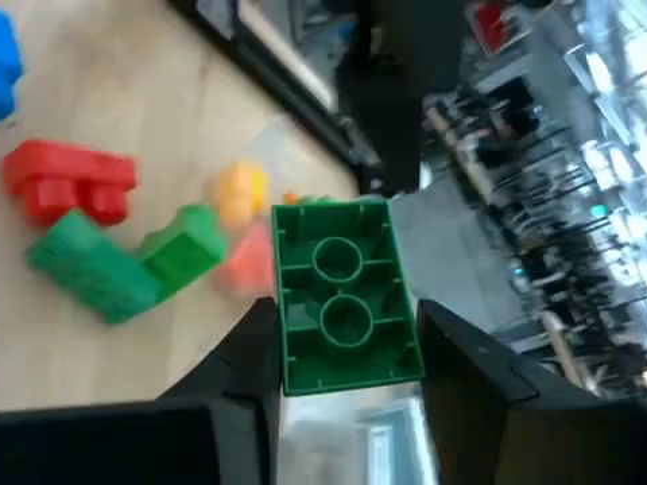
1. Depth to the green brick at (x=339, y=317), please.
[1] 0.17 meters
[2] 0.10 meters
2
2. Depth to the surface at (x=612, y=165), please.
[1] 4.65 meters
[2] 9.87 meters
1
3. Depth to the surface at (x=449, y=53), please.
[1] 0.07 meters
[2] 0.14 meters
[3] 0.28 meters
2
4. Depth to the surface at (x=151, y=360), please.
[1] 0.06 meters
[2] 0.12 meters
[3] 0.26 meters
3
